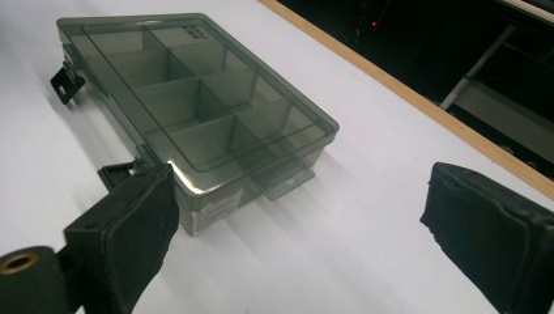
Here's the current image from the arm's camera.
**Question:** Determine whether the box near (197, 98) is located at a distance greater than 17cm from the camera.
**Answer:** yes

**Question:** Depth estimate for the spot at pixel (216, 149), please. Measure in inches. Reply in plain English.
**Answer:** The range from the camera to the spot at pixel (216, 149) is 7.7in.

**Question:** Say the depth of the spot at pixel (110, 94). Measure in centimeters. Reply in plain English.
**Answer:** Measured from the camera, the spot at pixel (110, 94) is 18.2cm away.

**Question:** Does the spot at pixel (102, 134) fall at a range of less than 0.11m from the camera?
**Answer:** no

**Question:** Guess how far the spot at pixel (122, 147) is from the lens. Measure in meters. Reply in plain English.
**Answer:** The spot at pixel (122, 147) is at a depth of 0.212m.

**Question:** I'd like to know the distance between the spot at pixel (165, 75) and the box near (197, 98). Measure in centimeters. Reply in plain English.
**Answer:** The actual distance between the spot at pixel (165, 75) and the box near (197, 98) is close to 4.9cm.

